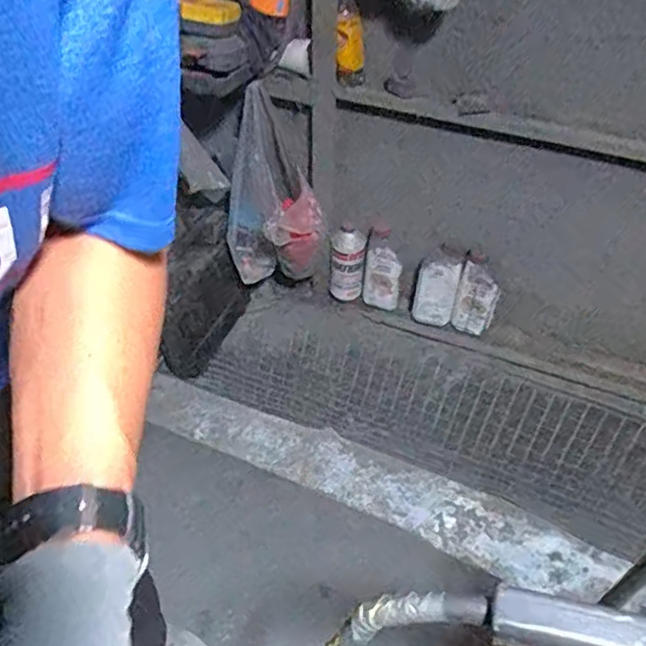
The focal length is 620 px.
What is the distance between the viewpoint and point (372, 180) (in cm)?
132.7

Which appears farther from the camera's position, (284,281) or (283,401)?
(284,281)

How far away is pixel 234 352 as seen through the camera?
147.0 cm

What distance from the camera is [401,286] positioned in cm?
149.9

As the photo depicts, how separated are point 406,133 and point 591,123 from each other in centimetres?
33.5

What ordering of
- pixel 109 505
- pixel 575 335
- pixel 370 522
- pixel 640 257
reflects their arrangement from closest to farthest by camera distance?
1. pixel 109 505
2. pixel 370 522
3. pixel 640 257
4. pixel 575 335

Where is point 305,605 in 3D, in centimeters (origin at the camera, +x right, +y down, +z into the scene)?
(-3.0, 49.0, 107.6)

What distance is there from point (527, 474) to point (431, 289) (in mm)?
443

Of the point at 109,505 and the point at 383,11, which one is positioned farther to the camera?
the point at 383,11

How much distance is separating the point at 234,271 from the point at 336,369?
1.083 ft

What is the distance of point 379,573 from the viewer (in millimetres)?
1112

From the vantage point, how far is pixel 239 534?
1.172 meters

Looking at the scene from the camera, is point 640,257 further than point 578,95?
Yes

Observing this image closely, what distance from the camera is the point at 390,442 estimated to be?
53.14 inches

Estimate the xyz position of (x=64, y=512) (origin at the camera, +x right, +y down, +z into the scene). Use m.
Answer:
(-0.110, 0.081, 0.265)

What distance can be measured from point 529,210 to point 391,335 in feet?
1.393

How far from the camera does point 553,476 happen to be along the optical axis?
4.254 ft

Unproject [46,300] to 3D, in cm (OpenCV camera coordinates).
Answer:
(-14.8, -1.2, 33.2)

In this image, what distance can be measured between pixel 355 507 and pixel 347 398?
26.7cm

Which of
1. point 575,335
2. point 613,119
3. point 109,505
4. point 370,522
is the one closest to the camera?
point 109,505

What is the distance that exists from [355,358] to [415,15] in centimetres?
76.5

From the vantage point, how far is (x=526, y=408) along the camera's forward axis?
1.381 metres

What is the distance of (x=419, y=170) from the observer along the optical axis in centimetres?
128.6
